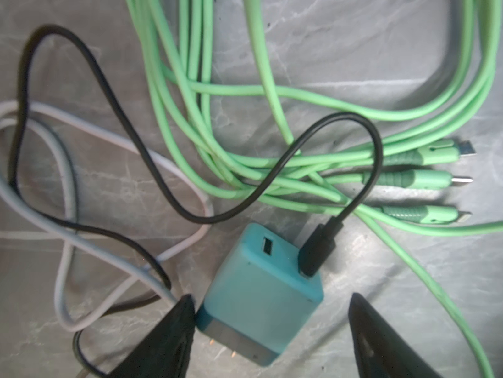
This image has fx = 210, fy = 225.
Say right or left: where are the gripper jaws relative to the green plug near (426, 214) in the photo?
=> left
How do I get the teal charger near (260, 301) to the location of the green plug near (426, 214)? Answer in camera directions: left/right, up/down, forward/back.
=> 7.1cm right, 3.1cm up and 0.8cm forward
